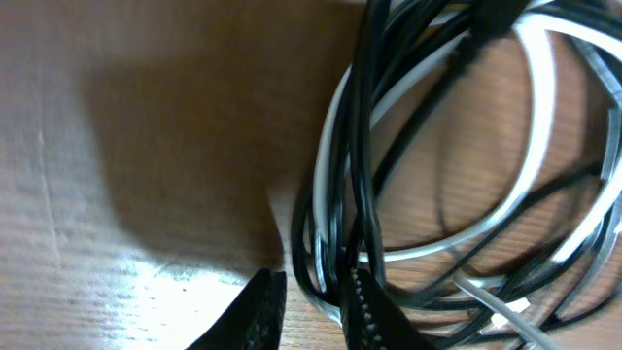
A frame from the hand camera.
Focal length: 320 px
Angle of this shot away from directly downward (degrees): 27
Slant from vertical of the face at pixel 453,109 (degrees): 90
